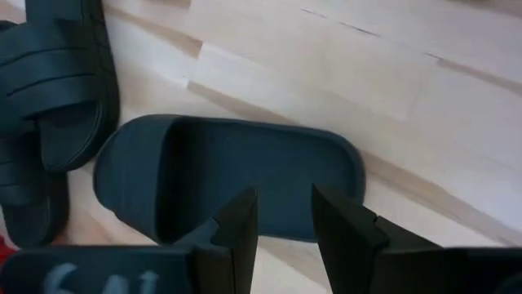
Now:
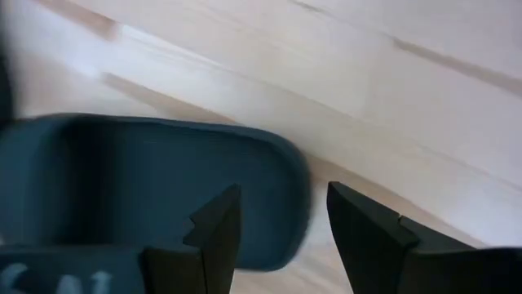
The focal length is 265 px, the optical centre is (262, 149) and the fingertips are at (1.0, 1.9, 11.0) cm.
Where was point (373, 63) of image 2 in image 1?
[420, 78]
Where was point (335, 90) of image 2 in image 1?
[385, 98]
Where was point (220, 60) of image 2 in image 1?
[287, 72]
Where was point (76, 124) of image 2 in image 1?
[177, 124]
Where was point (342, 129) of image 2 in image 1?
[391, 131]
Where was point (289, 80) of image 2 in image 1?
[345, 89]
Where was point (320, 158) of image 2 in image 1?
[371, 153]
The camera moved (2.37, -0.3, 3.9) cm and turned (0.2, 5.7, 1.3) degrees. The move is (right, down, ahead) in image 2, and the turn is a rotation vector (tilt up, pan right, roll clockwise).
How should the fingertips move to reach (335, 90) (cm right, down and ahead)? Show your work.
Match in image 1: (385, 98)
Lens distortion: small
Corrected for the turn = (385, 98) rotated by (-0.2, -5.7, -1.3) degrees = (353, 99)
Disparity in x = 353 - 335 = 18 px
Pixels from centre = 353 - 262 = 91 px
Depth = (focal length * move right - pixels from centre * move ahead) / disparity = (265 * 2.37 - 91 * 3.9) / 18 = (628.05 - 354.9) / 18 = 273.15 / 18 = 15.2 cm
Right of the camera = (x - centre x) * depth / focal length = (335 - 262) * 15.2 / 265 = 4.2 cm
Down from the camera = (y - centre y) * depth / focal length = (90 - 149) * 15.2 / 265 = -3.4 cm
Offset = (right, down, depth) - fingertips = (4.2, -3.4, 15.2) - (1.0, 1.9, 11.0) = (3.2, -5.3, 4.2) cm
Would closing now pinch that exact spot? no
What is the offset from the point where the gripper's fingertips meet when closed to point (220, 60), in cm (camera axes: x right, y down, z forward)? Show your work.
Match in image 1: (287, 72)
Lens distortion: small
Corrected for the turn = (287, 72) rotated by (-0.2, -5.7, -1.3) degrees = (259, 73)
Disparity in x = 259 - 220 = 39 px
Pixels from centre = 259 - 262 = -3 px
Depth = (focal length * move right - pixels from centre * move ahead) / disparity = (265 * 2.37 - (-3) * 3.9) / 39 = (628.05 - (-11.7)) / 39 = 639.75 / 39 = 16.4 cm
Right of the camera = (x - centre x) * depth / focal length = (220 - 262) * 16.4 / 265 = -2.6 cm
Down from the camera = (y - centre y) * depth / focal length = (60 - 149) * 16.4 / 265 = -5.5 cm
Offset = (right, down, depth) - fingertips = (-2.6, -5.5, 16.4) - (1.0, 1.9, 11.0) = (-3.6, -7.4, 5.4) cm
Would closing now pinch that exact spot? no
